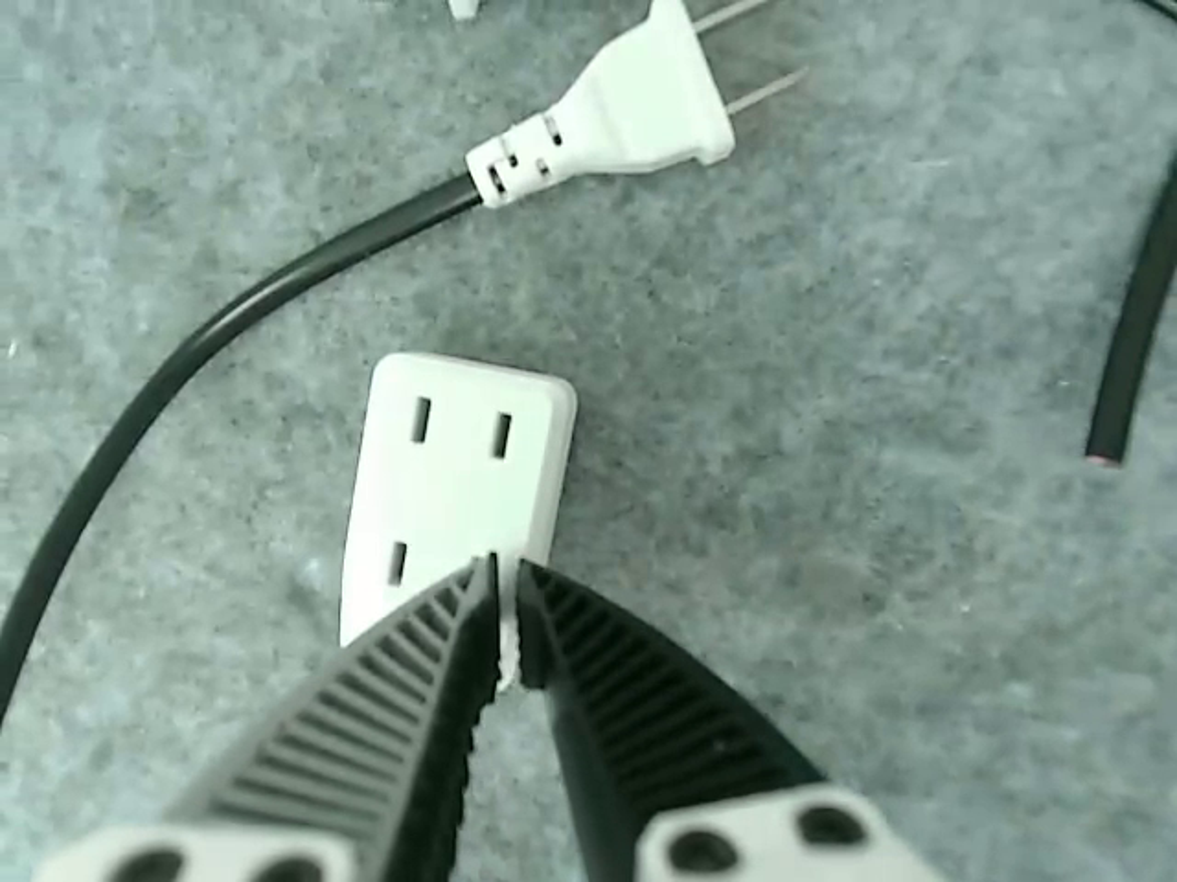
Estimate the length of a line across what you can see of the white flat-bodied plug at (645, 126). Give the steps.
Actual size ≈ 2.0 cm
Edges: (591, 60), (676, 164)
Apparent size = √((676 - 591)² + (164 - 60)²) = 134 px
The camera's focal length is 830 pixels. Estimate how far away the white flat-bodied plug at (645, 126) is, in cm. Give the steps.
Depth = focal length × actual size / apparent size = 830 × 2.0 / 134 = 12.4 cm
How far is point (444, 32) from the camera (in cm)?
13.7
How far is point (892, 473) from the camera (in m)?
0.14
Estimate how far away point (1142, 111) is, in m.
0.13
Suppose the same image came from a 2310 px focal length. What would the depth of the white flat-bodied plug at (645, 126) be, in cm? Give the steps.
Depth = focal length × actual size / apparent size = 2310 × 2.0 / 134 = 34.5 cm
